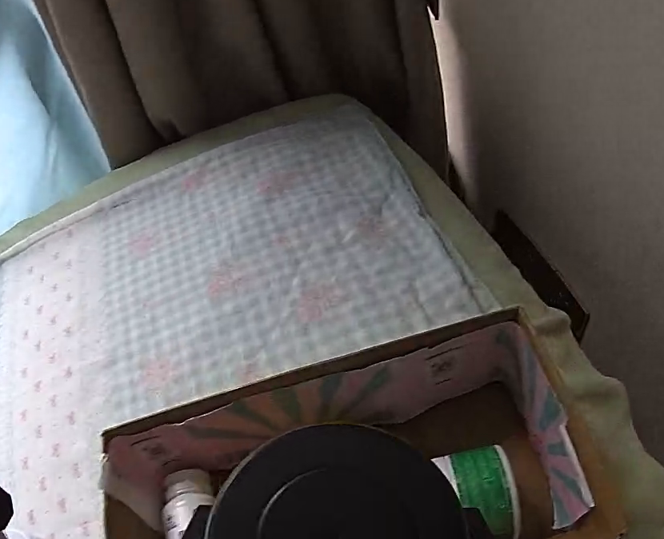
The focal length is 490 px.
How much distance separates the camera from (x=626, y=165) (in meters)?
0.452

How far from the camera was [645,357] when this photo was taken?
50.2 cm

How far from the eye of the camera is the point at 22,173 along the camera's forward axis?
88.6 cm

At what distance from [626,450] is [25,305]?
0.720m

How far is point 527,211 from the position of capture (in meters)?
0.704

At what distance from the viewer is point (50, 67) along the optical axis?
777 millimetres

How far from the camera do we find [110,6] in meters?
0.587

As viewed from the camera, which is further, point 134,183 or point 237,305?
point 134,183

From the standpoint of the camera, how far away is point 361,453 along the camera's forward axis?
0.094 m

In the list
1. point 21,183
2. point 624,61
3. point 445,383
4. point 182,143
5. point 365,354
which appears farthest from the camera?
point 21,183

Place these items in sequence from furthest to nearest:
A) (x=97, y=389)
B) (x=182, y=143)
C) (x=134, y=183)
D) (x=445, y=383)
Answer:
(x=182, y=143) > (x=134, y=183) > (x=97, y=389) > (x=445, y=383)

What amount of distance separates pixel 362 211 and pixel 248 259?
0.136 meters

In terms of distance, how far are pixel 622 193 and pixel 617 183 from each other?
0.48 inches

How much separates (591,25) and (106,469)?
1.941ft

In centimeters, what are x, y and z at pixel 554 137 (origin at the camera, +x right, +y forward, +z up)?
(27.5, 56.8, 18.1)

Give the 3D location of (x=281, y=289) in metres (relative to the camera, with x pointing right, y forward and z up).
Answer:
(-0.051, 0.500, -0.020)

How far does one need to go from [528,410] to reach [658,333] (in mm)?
263

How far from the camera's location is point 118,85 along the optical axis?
2.263 feet

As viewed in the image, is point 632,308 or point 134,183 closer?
point 632,308

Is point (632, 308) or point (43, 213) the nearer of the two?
point (632, 308)

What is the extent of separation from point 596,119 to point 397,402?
1.258ft

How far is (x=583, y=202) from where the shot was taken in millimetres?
554

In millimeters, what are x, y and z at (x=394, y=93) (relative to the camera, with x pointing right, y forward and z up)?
(101, 787, 299)
